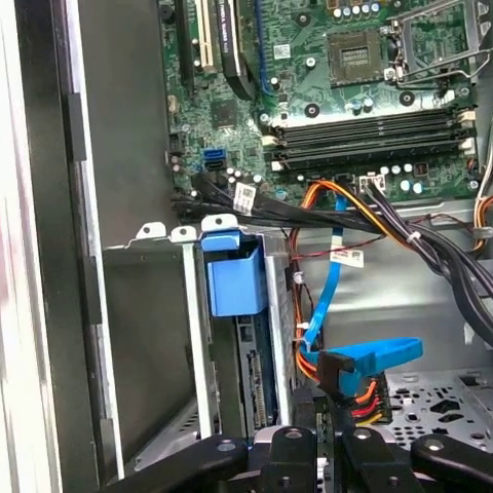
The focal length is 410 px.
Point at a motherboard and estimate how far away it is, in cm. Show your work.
Pixel: (291, 92)
Opposite edges: (167, 101), (473, 101)
Size in the image = 473 - 167 = 306 px
Actual size ~ 24.6 cm
Distance = focal length * actual size / size in the image = 410 * 24.6 / 306 = 33.0 cm
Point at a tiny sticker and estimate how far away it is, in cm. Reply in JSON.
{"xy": [281, 50], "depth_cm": 33.1}
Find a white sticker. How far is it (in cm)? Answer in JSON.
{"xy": [245, 192], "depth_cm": 26.0}
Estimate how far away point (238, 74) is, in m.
0.269
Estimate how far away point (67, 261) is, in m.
0.184
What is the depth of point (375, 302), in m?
0.342
